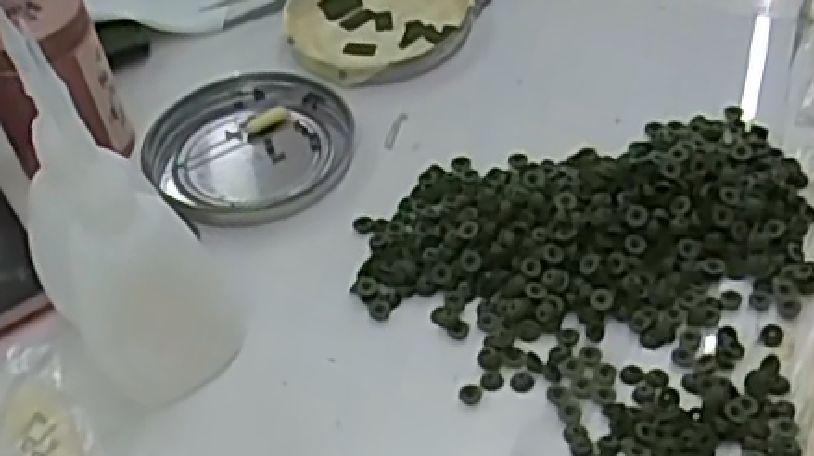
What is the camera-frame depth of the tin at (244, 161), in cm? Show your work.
Edge pixels: (139, 148), (353, 148)
True size across the line of sight ~ 8.2 cm
Size in pixels = 353 - 139 = 214 px
Focal length ~ 1060 px
Distance from the camera = focal length * true size / size in pixels = 1060 * 8.2 / 214 = 40.6 cm
